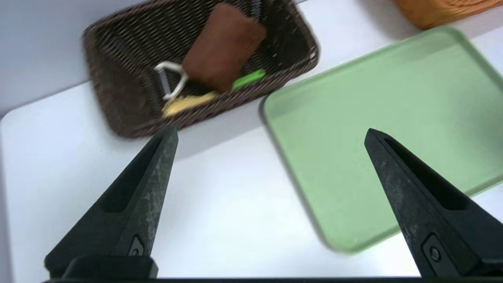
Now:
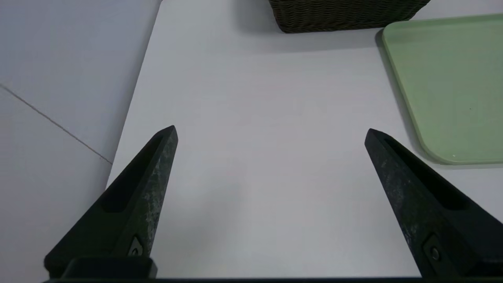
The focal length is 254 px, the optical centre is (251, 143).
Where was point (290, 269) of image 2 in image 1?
out of view
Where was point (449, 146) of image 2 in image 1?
[348, 230]
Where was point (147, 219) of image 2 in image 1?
on the gripper
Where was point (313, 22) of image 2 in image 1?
[191, 120]
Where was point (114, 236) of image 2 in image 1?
on the gripper
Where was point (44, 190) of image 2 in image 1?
out of view
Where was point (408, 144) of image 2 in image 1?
[314, 239]
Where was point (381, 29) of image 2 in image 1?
[262, 99]
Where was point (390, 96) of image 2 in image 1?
[288, 187]
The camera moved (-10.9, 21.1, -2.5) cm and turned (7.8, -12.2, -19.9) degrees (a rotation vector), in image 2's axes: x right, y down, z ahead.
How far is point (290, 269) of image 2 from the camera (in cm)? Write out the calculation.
In image 1: out of view, so can't triangulate
Estimated depth ~ 27.4 cm
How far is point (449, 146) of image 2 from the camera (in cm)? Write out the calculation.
In image 1: (348, 230)
Lens distortion: small
With the camera's turn undone = (348, 230) rotated by (-7.8, 12.2, 19.9) degrees = (375, 326)
Disparity in y = 326 - 146 = 180 px
Pixels from centre = 326 - 143 = 183 px
Depth = (focal length * move down - pixels from centre * move ahead) / disparity = (254 * 21.1 - 183 * (-2.5)) / 180 = (5359.4 - (-457.5)) / 180 = 5816.9 / 180 = 32.3 cm
